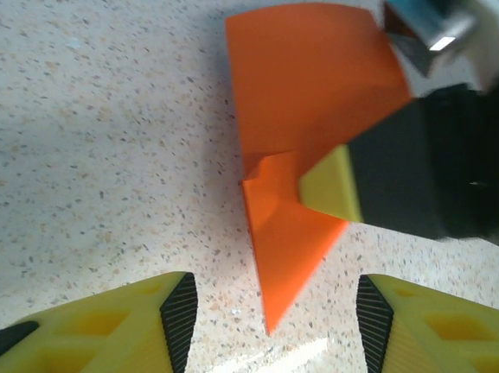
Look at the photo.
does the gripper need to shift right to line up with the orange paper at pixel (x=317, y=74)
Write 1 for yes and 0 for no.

1

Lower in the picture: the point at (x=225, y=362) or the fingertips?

the point at (x=225, y=362)

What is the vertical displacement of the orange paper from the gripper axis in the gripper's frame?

1.1 in up

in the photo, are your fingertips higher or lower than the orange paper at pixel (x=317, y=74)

lower

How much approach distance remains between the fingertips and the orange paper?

5.8 in

